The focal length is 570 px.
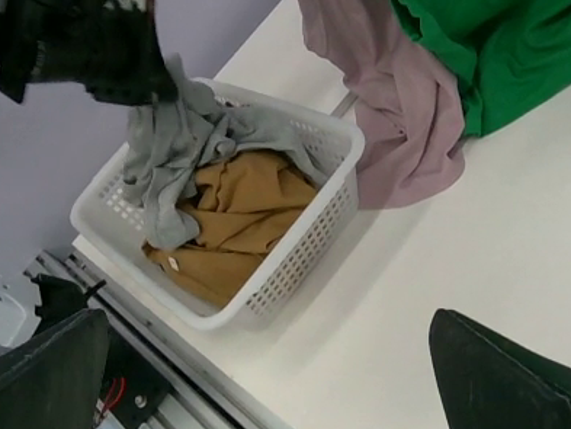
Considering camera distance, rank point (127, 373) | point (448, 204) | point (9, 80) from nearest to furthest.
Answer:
point (9, 80), point (448, 204), point (127, 373)

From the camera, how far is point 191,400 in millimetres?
615

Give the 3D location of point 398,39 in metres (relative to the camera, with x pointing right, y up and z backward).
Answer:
(0.133, 0.204, -0.683)

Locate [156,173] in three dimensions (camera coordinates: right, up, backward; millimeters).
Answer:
(-144, 45, -633)

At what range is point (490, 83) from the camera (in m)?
0.66

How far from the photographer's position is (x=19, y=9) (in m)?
0.41

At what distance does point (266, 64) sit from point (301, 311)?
0.46 meters

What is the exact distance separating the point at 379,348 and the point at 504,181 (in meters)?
0.22

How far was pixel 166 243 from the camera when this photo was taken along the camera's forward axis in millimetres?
615

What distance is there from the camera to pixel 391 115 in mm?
696

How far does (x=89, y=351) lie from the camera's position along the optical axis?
0.429 ft

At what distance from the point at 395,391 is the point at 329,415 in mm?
68

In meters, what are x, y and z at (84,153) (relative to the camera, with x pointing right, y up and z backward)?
(-0.322, 0.097, -0.913)

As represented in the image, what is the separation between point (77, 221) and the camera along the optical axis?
0.72 metres

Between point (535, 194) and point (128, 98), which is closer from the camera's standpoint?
point (128, 98)

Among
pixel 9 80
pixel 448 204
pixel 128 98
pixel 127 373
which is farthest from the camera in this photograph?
pixel 127 373

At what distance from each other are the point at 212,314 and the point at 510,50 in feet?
1.49

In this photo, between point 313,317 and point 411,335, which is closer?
point 411,335

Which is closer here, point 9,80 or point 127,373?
point 9,80

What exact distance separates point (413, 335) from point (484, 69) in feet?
1.07

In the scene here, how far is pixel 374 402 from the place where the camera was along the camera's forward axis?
522mm

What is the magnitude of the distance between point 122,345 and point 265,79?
0.46 metres

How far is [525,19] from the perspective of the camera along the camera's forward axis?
2.189 ft
